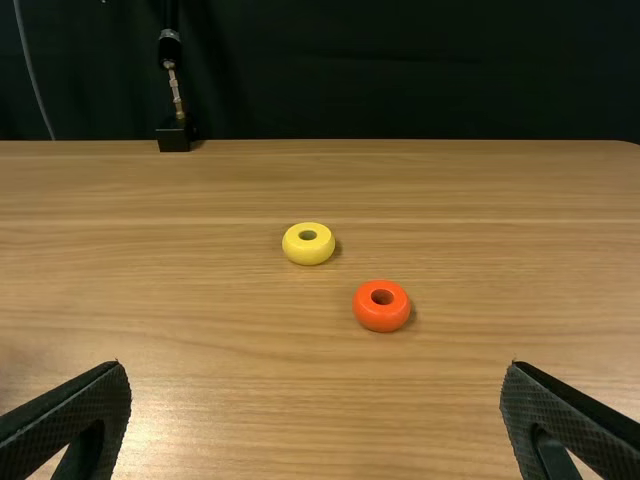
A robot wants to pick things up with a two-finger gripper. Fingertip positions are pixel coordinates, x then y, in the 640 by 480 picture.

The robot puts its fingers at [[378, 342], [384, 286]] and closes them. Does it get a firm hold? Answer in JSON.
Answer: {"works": true}

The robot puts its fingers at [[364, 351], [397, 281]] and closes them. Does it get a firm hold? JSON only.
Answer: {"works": true}

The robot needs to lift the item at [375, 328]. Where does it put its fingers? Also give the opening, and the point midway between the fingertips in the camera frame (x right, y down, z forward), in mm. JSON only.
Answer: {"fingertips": [[339, 306], [422, 318]], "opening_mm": 64, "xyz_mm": [52, 55, 301]}

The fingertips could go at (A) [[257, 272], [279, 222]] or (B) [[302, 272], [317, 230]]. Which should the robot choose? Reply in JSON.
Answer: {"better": "B", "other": "misses"}

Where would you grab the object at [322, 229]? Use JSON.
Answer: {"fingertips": [[273, 250], [344, 249]]}

